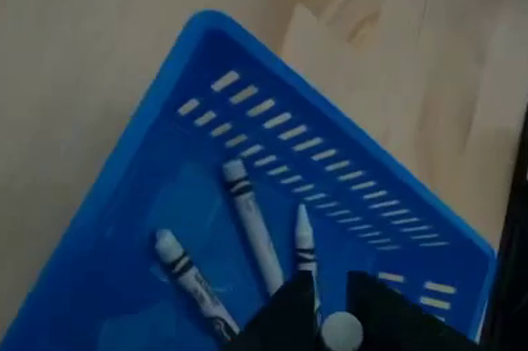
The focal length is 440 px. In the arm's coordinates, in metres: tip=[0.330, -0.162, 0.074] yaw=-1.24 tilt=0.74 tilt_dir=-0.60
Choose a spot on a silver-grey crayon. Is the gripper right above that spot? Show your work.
Silver-grey crayon: at (335, 332)
Going straight down, the gripper lands at: (206, 274)
Error right in the picture ≈ -0.015 m, ignoring height (the point only appears right of the landing spot because of the viewpoint)
Error up in the picture ≈ -0.006 m
Picture right, in the arm's axes = (cos(yaw), sin(yaw)) = (cos(-1.24), sin(-1.24)) = (0.325, -0.946)
Picture up, in the arm's axes = (-sin(yaw), cos(yaw)) = (0.946, 0.325)
Move = error right * picture right + error up * picture up = -0.015 * (0.325, -0.946) + (-0.006) * (0.946, 0.325) = (-0.011, 0.012) m
Goal = tip + move = (0.330, -0.162) + (-0.011, 0.012) = (0.319, -0.150) m
Distance to move = sqrt((-0.011)^2 + 0.012^2) = 0.016 m
Lined up (within 0.02 m)? 0.016 < 0.02, so yes
